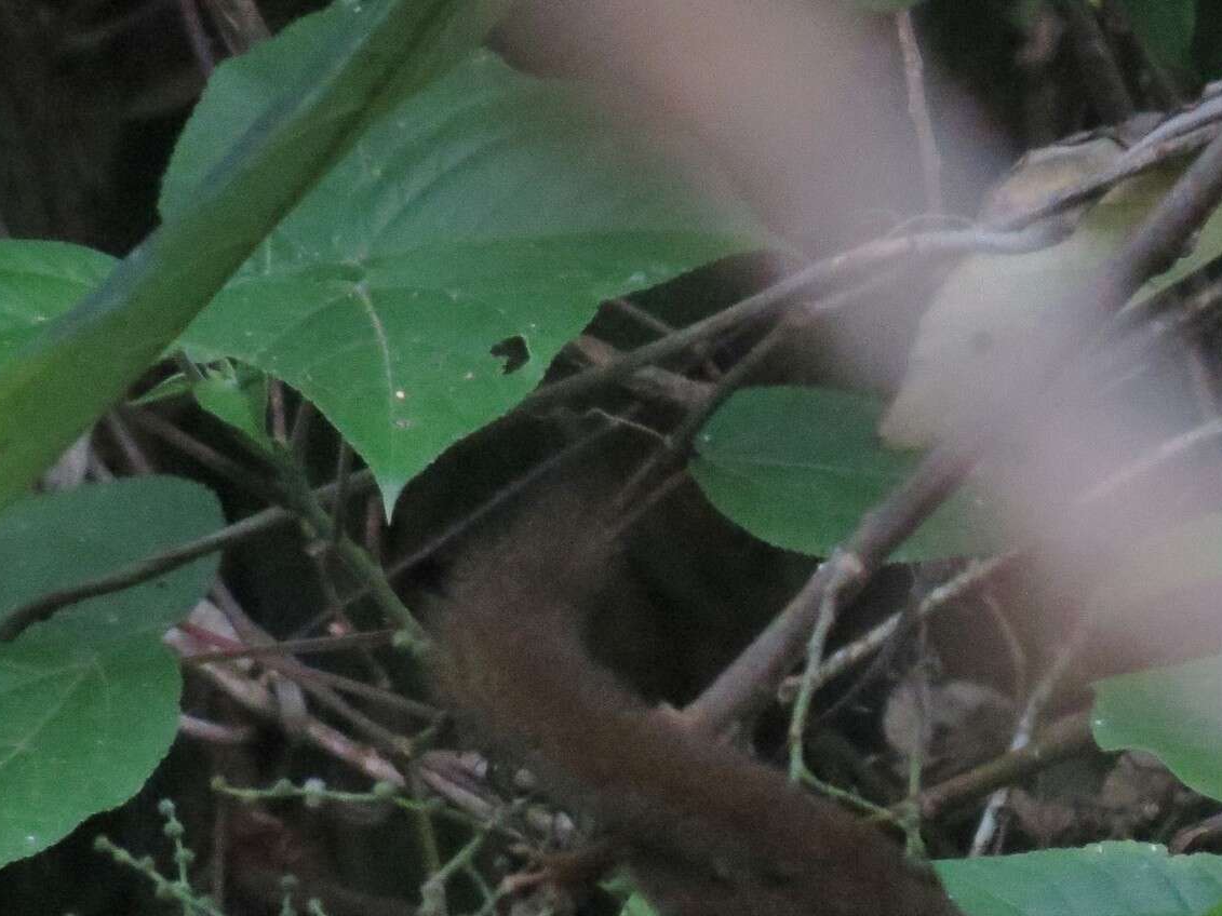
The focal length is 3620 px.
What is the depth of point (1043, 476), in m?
0.91
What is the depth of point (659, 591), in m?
1.07
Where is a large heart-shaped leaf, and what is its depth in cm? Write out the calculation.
Pixel: (440, 246)
Endpoints: (192, 325), (732, 215)
Span in pixels = √((732 − 192)² + (325 − 215)²) = 551 px
True span ≈ 12.0 cm
Depth = focal length × true span ÷ span in pixels = 3620 × 12.0 ÷ 551 = 78.8 cm
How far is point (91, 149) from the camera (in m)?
1.14
